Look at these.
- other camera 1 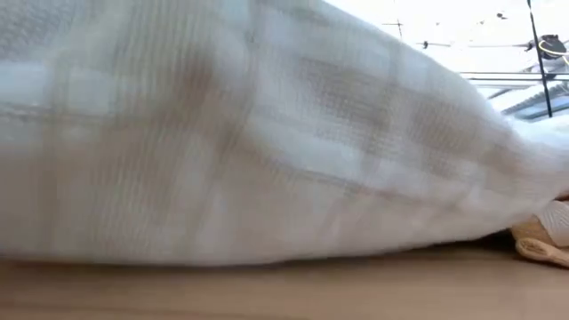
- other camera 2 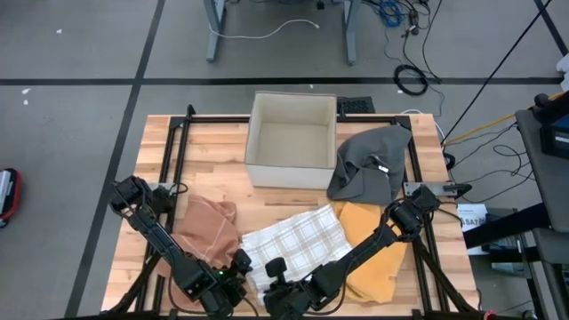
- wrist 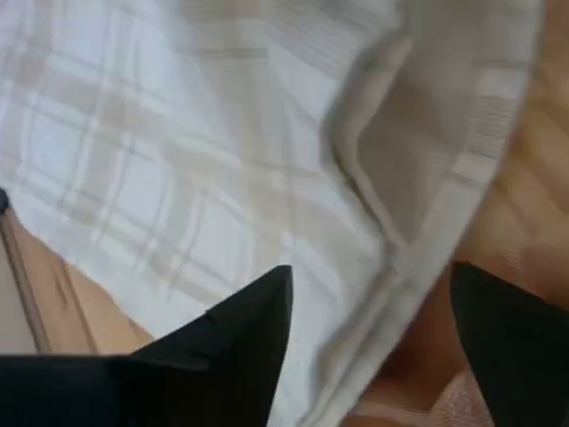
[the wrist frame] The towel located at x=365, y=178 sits six centimetres from the gripper's fingertips.
